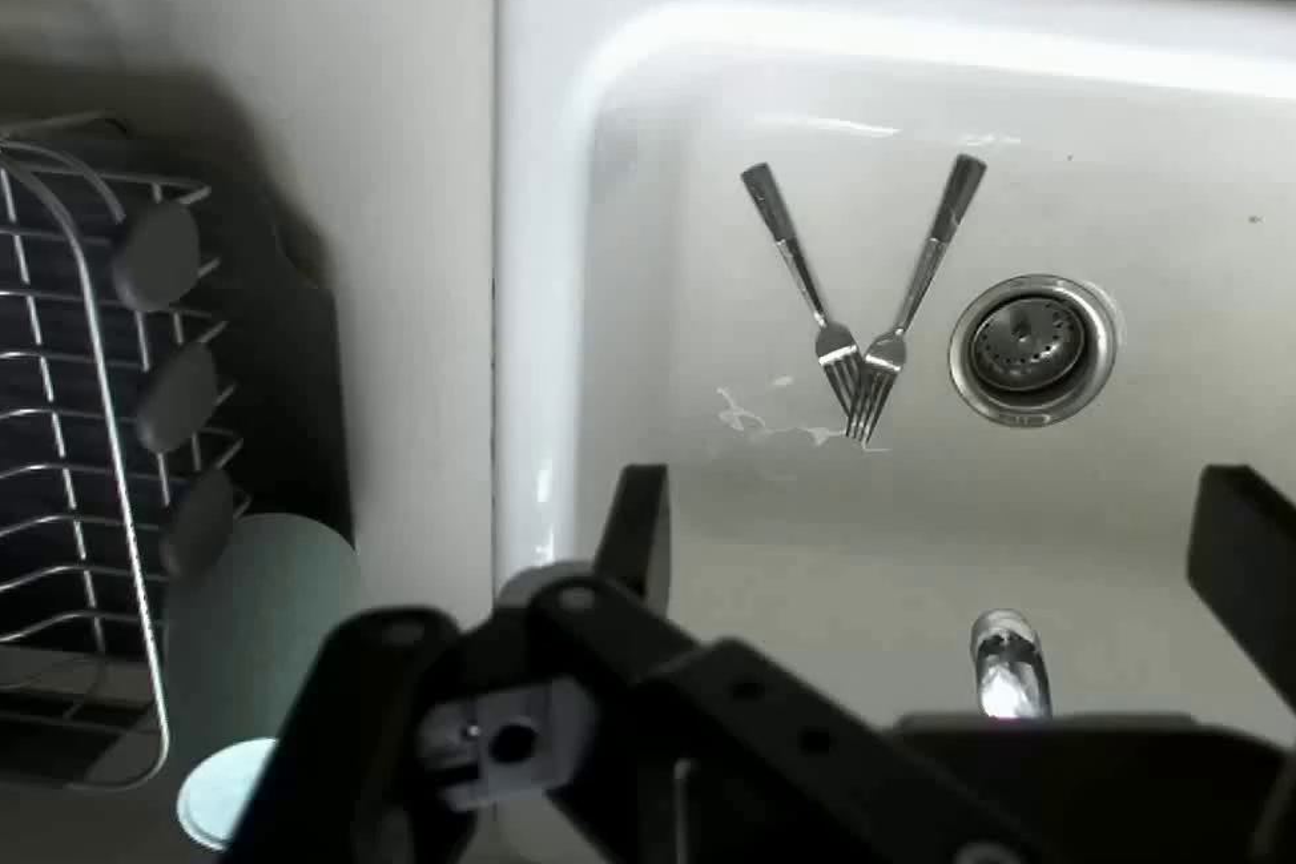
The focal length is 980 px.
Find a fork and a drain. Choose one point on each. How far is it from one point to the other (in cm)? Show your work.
Fork: at (882, 362), depth ~ 59.8 cm
Drain: at (1037, 329), depth ~ 56.0 cm
Difference in the image plane ~ 8.5 cm
Depth difference = 59.8 - 56.0 = 3.8 cm
Distance = sqrt(difference in the image plane**2 + depth difference**2) = sqrt(8.5**2 + 3.8**2) = 9.3 cm
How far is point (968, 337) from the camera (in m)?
0.572
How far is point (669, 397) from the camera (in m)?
0.644
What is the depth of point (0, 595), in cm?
54.6
